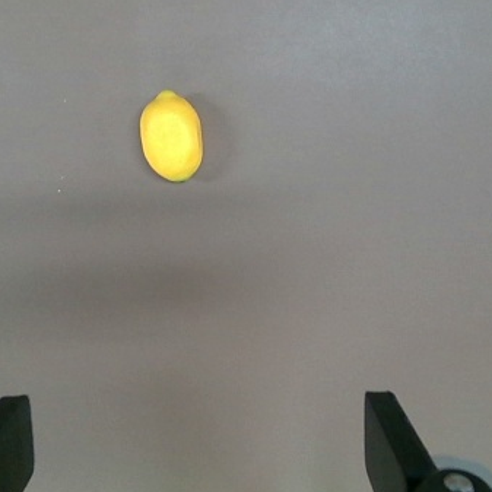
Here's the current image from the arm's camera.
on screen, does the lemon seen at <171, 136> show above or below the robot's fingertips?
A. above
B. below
A. above
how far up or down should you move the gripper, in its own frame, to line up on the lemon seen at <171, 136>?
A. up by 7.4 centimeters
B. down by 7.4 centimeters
A. up by 7.4 centimeters
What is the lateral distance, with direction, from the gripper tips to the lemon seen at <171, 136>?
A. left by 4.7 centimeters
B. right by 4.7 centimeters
A. left by 4.7 centimeters
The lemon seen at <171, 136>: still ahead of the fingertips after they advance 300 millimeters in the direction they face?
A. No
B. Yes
B. Yes
